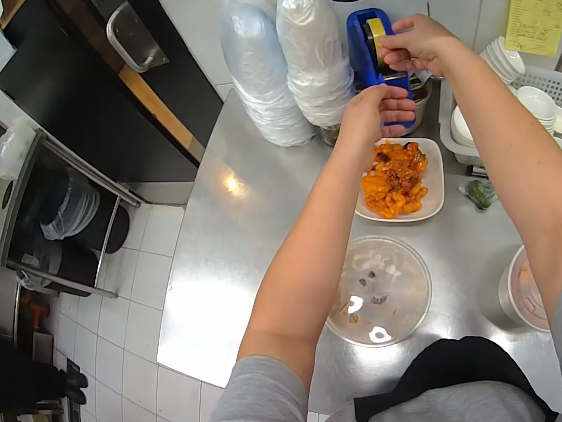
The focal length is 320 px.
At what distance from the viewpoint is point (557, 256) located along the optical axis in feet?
0.53

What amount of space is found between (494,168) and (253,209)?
1.421ft

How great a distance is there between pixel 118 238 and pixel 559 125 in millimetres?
2151

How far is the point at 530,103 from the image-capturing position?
34.7cm

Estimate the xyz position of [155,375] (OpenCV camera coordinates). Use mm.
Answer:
(-765, 888, 1508)

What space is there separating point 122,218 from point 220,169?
150.0 centimetres

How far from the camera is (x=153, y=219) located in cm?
181.9

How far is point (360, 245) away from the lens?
412 millimetres

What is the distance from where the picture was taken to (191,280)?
0.58m

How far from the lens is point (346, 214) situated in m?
0.32

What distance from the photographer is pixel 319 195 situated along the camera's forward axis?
0.32 metres

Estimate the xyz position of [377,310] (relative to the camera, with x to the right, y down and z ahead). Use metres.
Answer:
(0.117, 0.125, 0.366)

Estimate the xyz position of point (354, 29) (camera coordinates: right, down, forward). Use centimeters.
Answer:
(10.0, -29.0, 43.3)

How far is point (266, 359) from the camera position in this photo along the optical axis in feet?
0.82

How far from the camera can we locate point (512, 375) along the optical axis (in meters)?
0.19

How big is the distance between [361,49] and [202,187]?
40.6 cm
